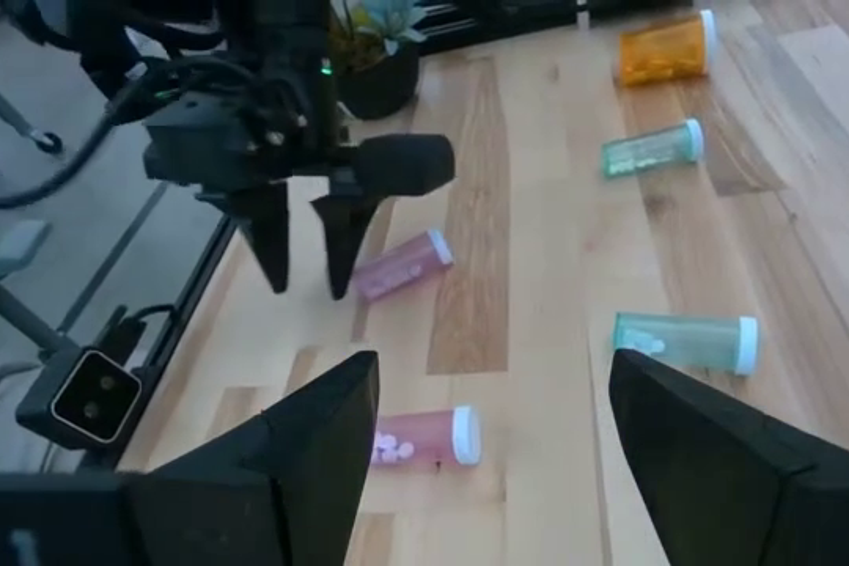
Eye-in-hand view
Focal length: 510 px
**Question:** Which is further into the scene, the cap seen at (466, 430) or the pink bottle seen at (420, 258)?
**Answer:** The pink bottle.

